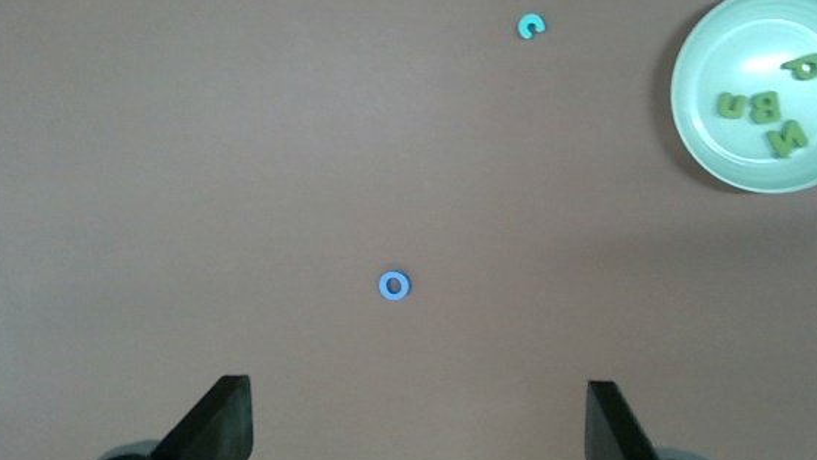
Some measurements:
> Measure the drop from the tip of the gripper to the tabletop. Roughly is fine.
I'd estimate 0.45 metres.
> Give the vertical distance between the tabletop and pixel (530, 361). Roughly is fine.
Its height is 0.00 metres.
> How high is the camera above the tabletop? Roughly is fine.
It's 0.60 metres up.
